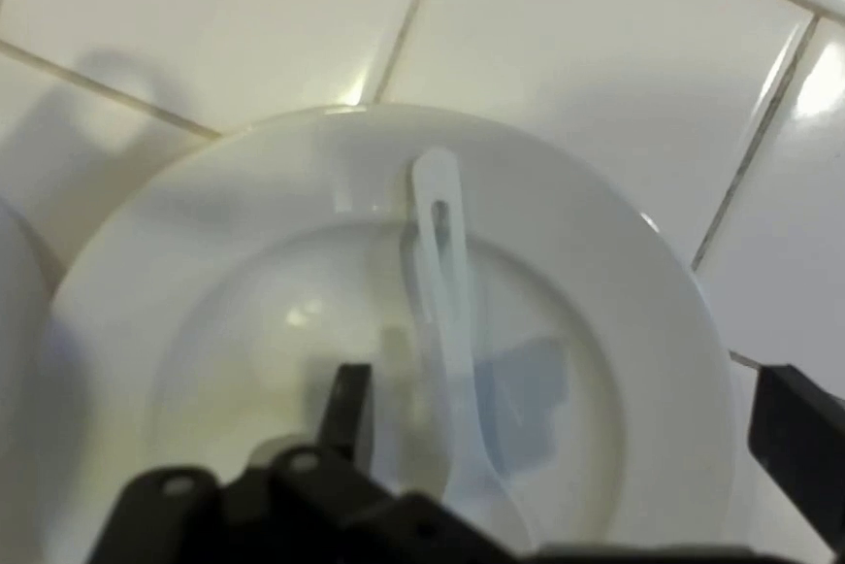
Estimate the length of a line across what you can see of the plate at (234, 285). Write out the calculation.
Physical size ~ 19.6 cm
Edges: (41, 354), (708, 314)
Size in pixels = sqrt((708 - 41)**2 + (354 - 314)**2) = 668 px
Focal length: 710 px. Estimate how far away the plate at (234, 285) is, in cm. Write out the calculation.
Depth = focal length * physical size / size in pixels = 710 * 19.6 / 668 = 20.8 cm
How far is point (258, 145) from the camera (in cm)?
20.0
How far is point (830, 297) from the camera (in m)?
0.23
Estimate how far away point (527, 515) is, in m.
0.23
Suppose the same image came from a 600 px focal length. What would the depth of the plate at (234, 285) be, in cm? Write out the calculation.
Depth = focal length * physical size / size in pixels = 600 * 19.6 / 668 = 17.6 cm
